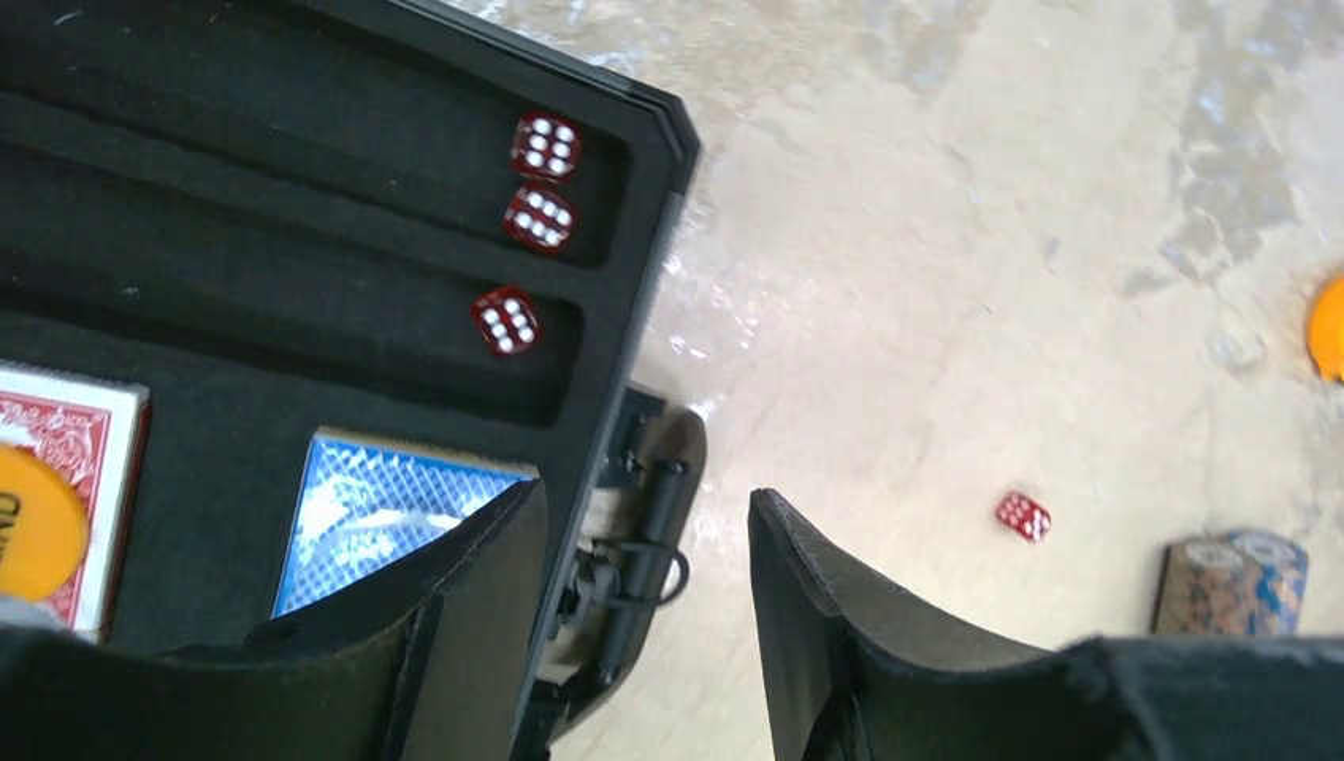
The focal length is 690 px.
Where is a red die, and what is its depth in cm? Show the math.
Location: (501, 309)
Edge pixels: (495, 291), (519, 351)
Apparent size = √((519 − 495)² + (351 − 291)²) = 65 px
Actual size ≈ 2.0 cm
Depth = focal length × actual size / apparent size = 690 × 2.0 / 65 = 21.2 cm
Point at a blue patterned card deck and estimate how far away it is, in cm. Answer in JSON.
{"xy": [389, 492], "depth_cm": 19.7}
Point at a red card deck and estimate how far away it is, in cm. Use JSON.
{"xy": [72, 419], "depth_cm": 17.2}
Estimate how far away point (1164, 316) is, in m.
0.35
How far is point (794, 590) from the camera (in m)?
0.09
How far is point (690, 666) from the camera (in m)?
0.32
